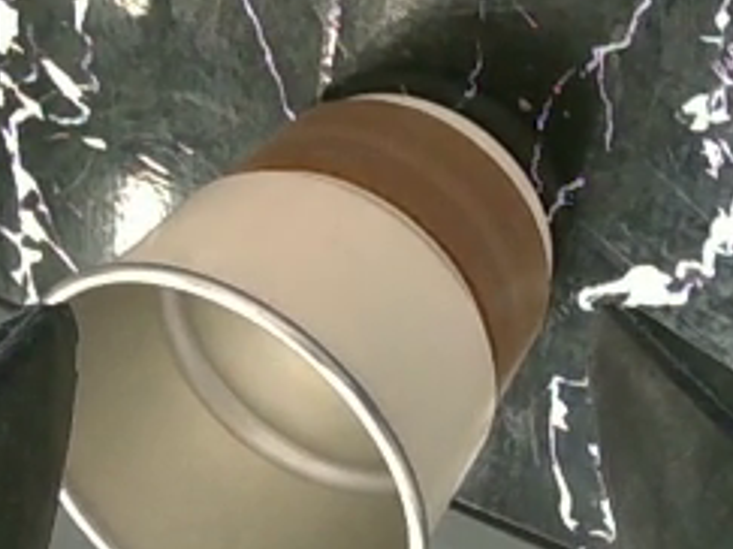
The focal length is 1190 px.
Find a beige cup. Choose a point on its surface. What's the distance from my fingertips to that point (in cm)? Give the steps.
Where the fingertips would meet: pixel (329, 336), depth: about 14.9 cm
Beige cup: pixel (303, 351), depth: about 17.2 cm
Forward = object depth - fingertip depth = 17.2 - 14.9 = 2.3 cm
Right of the fingertips: about -0.4 cm
Down from the fingertips: about 0.5 cm
Straight-line distance = sqrt(forward^2 + right^2 + down^2) = sqrt(2.3^2 + (-0.4)^2 + 0.5^2) = 2.4 cm
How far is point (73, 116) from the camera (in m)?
0.288
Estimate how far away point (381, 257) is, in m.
0.193
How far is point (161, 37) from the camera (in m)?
0.264
